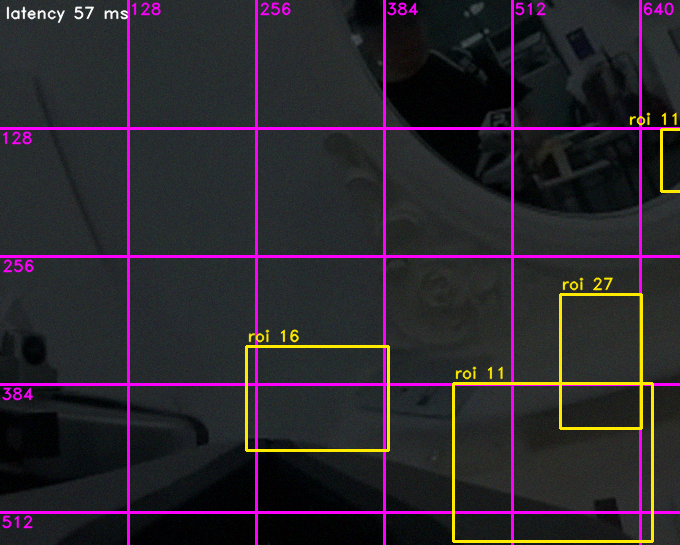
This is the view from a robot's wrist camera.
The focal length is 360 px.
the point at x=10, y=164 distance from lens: 65.1cm
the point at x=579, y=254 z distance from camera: 35.6cm
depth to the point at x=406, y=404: 38.9cm
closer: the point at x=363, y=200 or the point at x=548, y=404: the point at x=548, y=404
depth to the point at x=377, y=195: 43.8cm
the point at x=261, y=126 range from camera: 53.5cm
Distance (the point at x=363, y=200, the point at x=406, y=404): 24.8cm
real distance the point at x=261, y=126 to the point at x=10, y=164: 71.3cm
